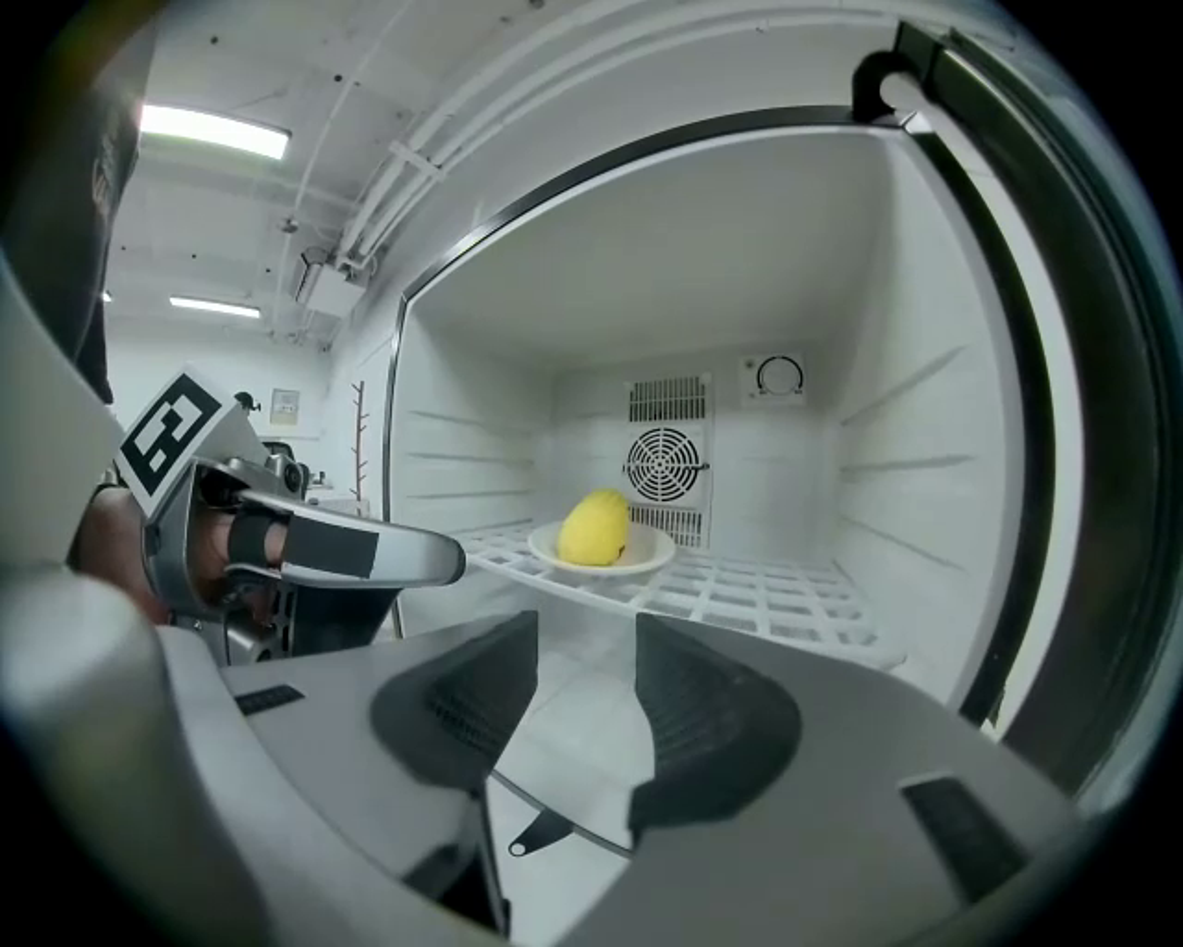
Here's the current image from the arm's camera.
Input: width of the round fan grille in cm?
Output: 8.4 cm
Input: What's the z-distance of the vent at (668, 400) from the camera in cm?
Output: 30.6 cm
